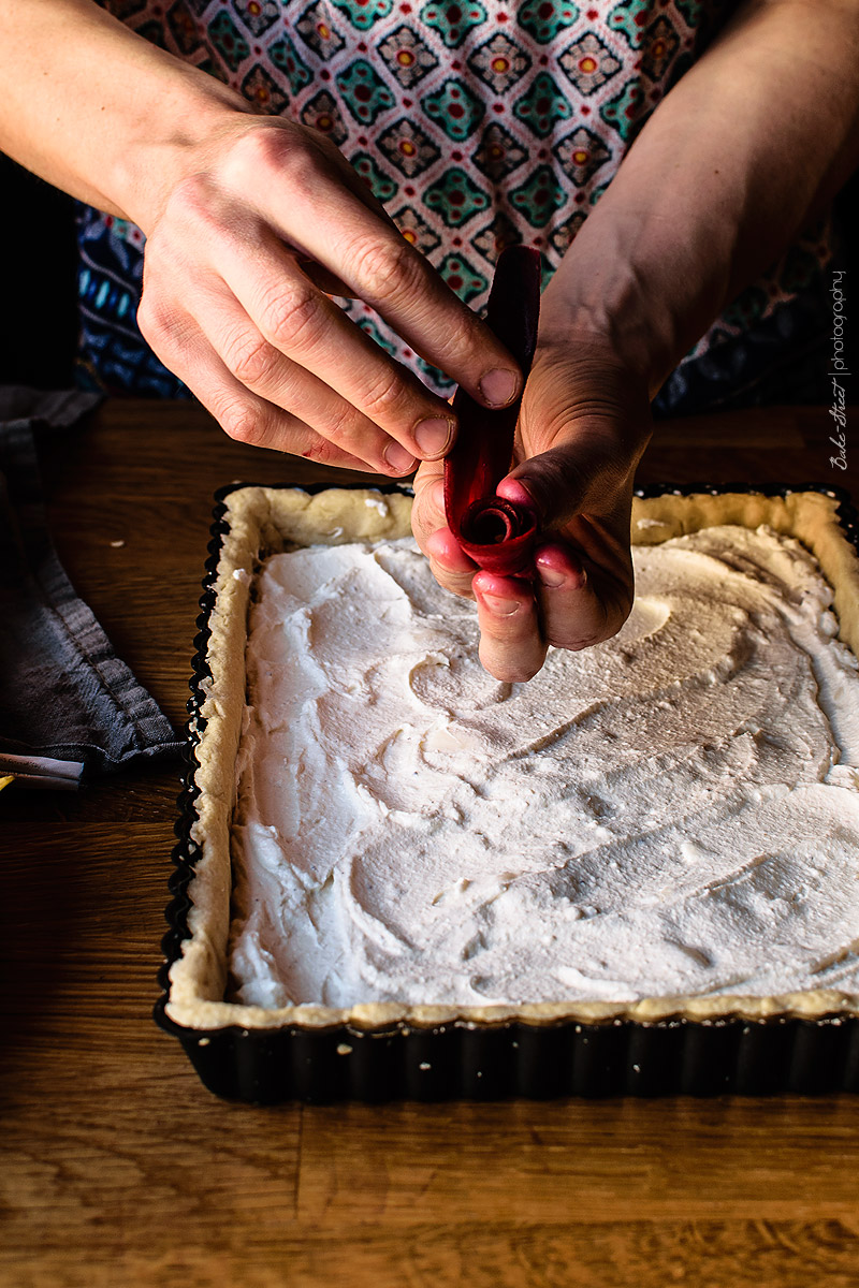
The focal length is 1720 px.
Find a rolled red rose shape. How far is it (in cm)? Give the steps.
Position in the image: (496, 434)
Edge pixels: (483, 568), (514, 246)
Size in pixels = sqrt((514 - 483)^2 + (568 - 246)^2) = 323 px
True size ≈ 13.0 cm
Depth = focal length * true size / size in pixels = 1720 * 13.0 / 323 = 69.2 cm
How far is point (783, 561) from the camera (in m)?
0.900
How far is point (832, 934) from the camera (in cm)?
69.6
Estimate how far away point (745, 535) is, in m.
0.919
